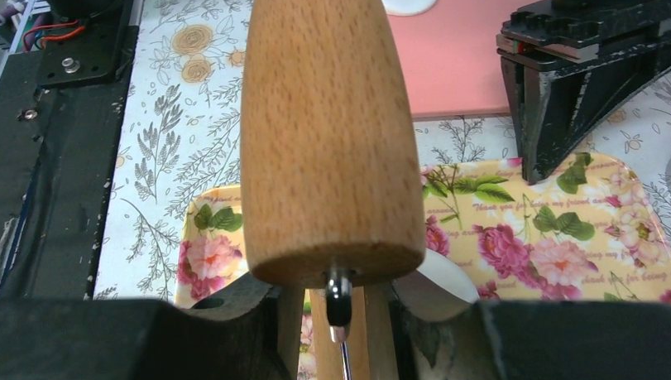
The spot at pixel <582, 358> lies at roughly 30 mm from the camera.
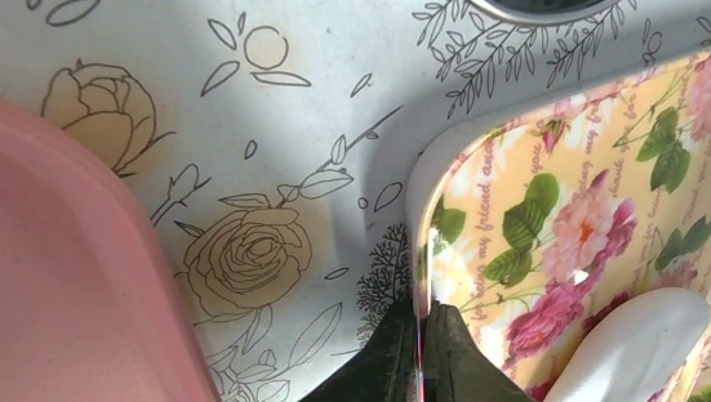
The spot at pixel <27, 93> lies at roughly 89 mm from the camera.
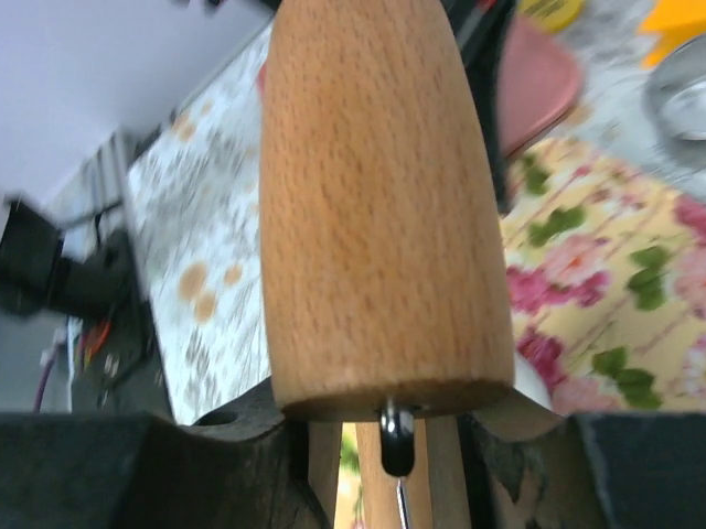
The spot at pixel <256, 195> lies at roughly 463 mm from the camera.
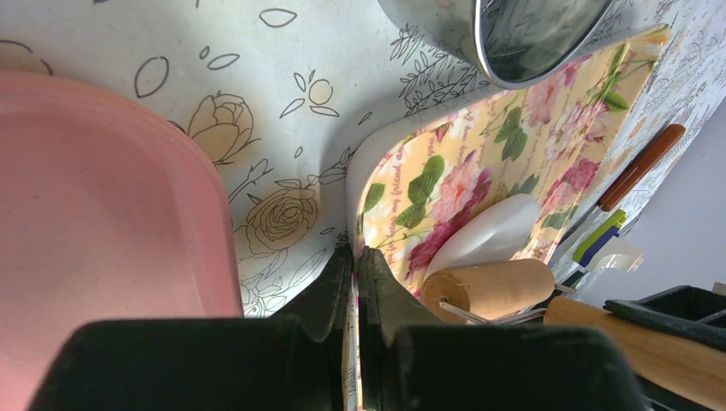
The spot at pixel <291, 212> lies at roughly 123 mm from the camera.
